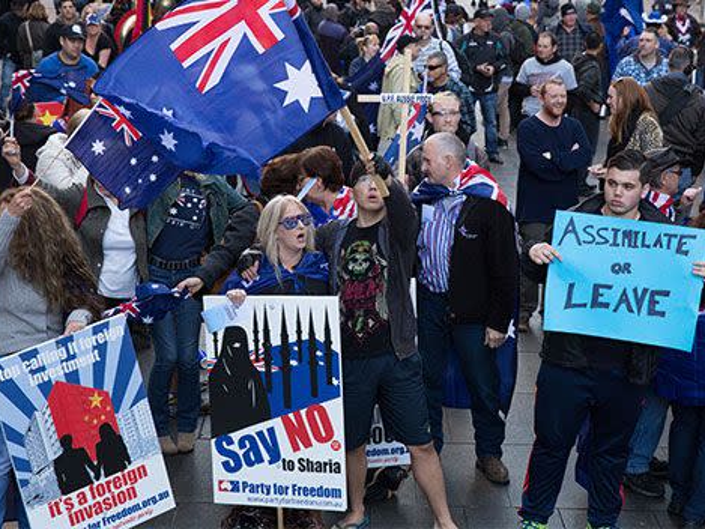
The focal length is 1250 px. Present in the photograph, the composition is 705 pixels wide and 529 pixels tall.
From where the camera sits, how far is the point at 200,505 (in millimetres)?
6666

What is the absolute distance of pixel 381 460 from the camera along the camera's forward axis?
663 centimetres

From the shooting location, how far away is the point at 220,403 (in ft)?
19.6

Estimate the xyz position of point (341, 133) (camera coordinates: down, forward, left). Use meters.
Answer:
(-1.02, 9.66, 0.08)

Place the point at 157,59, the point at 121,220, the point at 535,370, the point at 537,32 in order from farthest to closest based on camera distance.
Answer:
the point at 537,32
the point at 535,370
the point at 121,220
the point at 157,59

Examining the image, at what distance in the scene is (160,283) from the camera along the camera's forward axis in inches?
272

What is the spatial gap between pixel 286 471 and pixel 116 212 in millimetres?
1845

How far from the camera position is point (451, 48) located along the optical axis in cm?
1343

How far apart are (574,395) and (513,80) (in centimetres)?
1120

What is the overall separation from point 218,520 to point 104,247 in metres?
1.62

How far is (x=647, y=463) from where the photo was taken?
686cm

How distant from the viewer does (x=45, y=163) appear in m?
7.85

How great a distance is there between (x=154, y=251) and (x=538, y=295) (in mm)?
4054

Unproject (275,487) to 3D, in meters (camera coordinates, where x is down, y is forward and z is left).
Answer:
(1.07, 5.98, 0.37)

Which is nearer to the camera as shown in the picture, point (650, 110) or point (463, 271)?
point (463, 271)

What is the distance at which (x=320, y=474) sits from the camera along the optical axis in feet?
19.5

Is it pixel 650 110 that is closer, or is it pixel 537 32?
pixel 650 110

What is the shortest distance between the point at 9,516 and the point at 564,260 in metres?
2.92

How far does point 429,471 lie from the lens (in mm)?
6179

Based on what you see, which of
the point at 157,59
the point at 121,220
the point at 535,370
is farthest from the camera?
the point at 535,370

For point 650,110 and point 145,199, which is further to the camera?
point 650,110

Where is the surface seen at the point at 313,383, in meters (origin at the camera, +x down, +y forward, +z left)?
(0.56, 5.90, 0.18)

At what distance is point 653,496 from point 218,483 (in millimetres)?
2419
